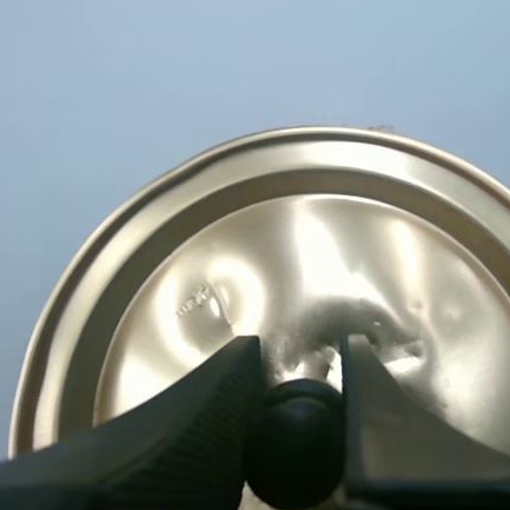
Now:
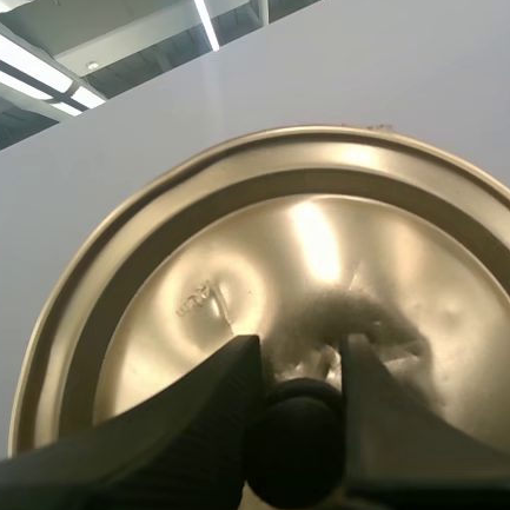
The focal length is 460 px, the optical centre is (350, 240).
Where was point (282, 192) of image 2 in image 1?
moved
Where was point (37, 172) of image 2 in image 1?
out of view
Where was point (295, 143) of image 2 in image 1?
moved
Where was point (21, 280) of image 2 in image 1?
out of view
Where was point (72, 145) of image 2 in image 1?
out of view
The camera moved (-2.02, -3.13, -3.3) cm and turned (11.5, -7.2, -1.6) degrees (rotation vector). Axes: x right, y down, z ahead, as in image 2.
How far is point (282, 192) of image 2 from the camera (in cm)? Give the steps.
In image 1: it moved, so can't triangulate
Depth by eye ≈ 14.0 cm
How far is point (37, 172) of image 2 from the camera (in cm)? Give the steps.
In image 1: out of view, so can't triangulate
Depth by eye ≈ 25.1 cm
